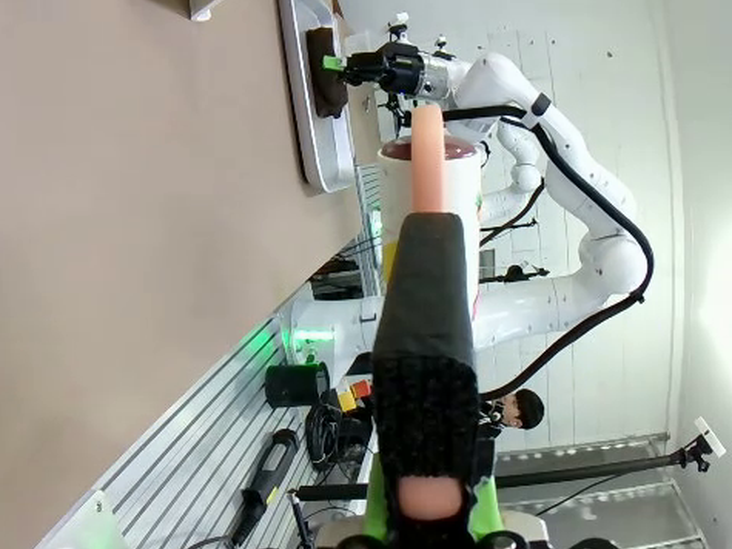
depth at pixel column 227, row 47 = 59 centimeters
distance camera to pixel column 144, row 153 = 41 centimeters
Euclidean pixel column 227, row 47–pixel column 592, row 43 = 378 centimeters
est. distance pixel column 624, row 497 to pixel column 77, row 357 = 429 centimeters
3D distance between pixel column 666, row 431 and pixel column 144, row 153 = 474 centimeters
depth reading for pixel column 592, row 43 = 360 centimeters
